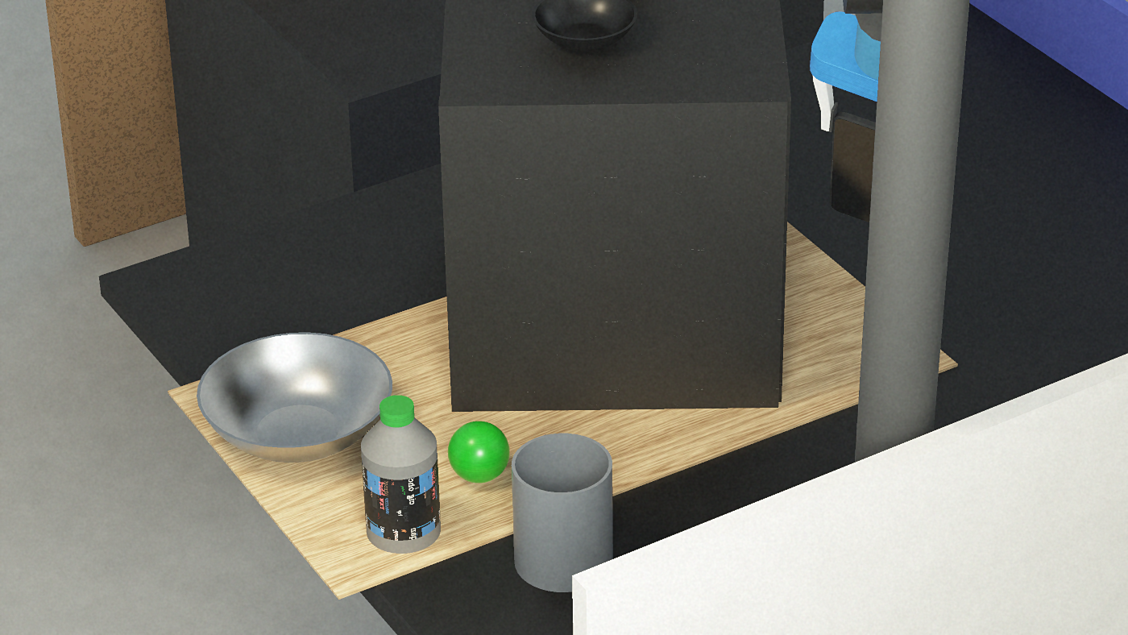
Operator: Depth estimate for the bowl at [294, 395], please. (in m)
Robot: Roughly 2.99 m.
Operator: Depth of the ball at [478, 452] from the viewer (m)?
Robot: It's 2.85 m away.
Operator: Which of these two is further from the camera: the spot at pixel [665, 274], the spot at pixel [28, 464]?
Robot: It would be the spot at pixel [28, 464].
Operator: Estimate how far from the lens the mug at [561, 509] is. (in m)
Robot: Roughly 2.70 m from the viewpoint.
Operator: From the camera's point of view, is the spot at pixel [216, 384] more than 1 m away?
Robot: yes
Operator: Estimate the camera's range to the bottle at [400, 480]. (in m)
Robot: Roughly 2.75 m.
